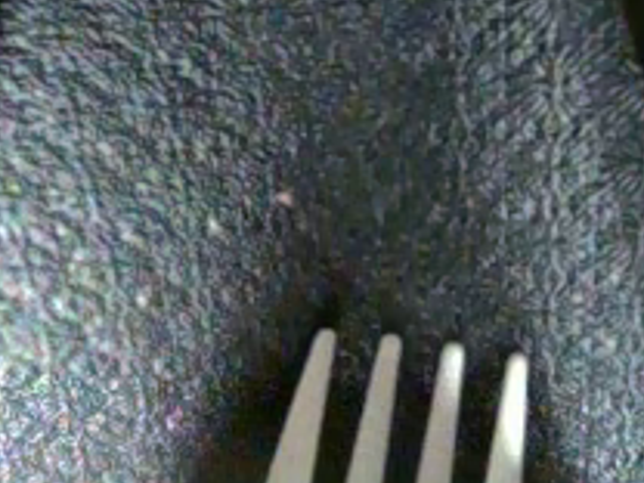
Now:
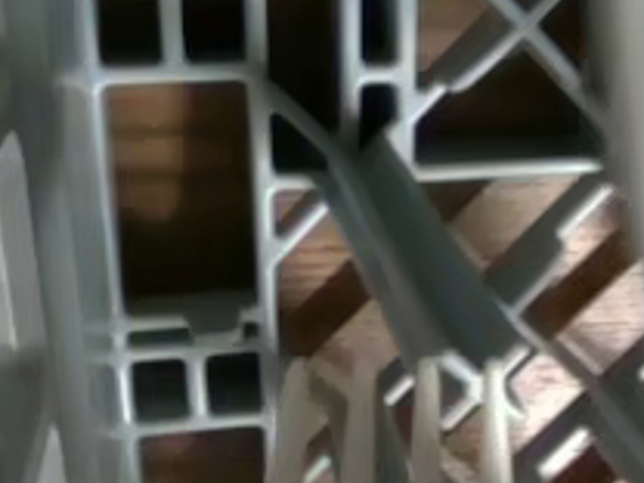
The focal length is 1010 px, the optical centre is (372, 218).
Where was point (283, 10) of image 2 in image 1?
out of view
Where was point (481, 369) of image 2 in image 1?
moved
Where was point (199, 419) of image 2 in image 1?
out of view
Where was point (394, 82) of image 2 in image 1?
out of view
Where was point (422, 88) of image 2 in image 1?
out of view
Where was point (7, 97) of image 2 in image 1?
out of view
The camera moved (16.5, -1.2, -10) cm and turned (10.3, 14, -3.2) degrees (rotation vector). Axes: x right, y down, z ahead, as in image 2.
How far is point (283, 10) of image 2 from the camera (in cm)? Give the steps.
Same point in image 1: out of view, so can't triangulate
Depth ≈ 17.2 cm
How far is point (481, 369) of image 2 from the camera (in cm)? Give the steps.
Same point in image 1: it moved, so can't triangulate
Depth ≈ 11.1 cm
